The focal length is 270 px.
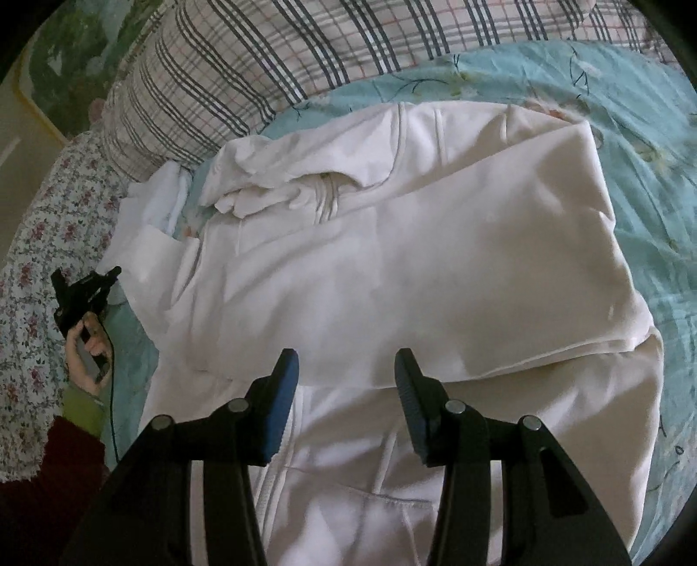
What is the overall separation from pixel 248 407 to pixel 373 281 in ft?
0.488

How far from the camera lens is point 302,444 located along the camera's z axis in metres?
0.168

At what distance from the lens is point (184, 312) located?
0.319 m

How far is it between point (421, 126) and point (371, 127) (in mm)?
47

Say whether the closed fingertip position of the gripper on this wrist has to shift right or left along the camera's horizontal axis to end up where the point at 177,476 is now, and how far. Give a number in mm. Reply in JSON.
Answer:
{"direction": "left", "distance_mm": 47}

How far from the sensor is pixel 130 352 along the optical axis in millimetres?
395

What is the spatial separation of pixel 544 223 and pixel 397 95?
251mm

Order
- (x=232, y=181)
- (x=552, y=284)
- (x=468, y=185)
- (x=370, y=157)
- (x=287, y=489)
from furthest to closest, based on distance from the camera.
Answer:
(x=232, y=181) > (x=370, y=157) > (x=468, y=185) > (x=287, y=489) > (x=552, y=284)

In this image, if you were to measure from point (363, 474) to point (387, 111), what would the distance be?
28.9 cm

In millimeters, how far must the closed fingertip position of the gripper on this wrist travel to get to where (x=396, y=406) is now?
50

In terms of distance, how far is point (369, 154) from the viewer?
0.738 feet

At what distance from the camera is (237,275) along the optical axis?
297mm

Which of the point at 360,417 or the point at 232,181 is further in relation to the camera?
the point at 232,181

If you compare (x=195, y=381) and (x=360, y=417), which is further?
(x=195, y=381)

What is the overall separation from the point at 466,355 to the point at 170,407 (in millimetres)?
326

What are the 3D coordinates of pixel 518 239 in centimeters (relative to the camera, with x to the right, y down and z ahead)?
(12.1, -3.3, 15.8)

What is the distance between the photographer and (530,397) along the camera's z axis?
0.355ft

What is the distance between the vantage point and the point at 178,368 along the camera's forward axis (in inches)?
11.02

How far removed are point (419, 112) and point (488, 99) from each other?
0.098 meters

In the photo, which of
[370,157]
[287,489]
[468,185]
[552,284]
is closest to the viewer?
[552,284]

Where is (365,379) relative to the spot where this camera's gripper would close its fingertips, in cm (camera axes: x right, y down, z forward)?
(1.2, 2.5, 4.2)

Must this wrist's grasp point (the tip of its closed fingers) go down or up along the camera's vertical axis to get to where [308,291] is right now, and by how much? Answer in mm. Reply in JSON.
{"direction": "up", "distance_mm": 33}

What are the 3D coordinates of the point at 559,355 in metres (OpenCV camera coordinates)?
(0.104, 0.033, 0.096)

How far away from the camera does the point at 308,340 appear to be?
20.9 centimetres

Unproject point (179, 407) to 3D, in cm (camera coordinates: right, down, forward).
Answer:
(-19.3, 14.0, 24.5)

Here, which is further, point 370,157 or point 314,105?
point 314,105

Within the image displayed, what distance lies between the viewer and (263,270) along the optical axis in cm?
27.8
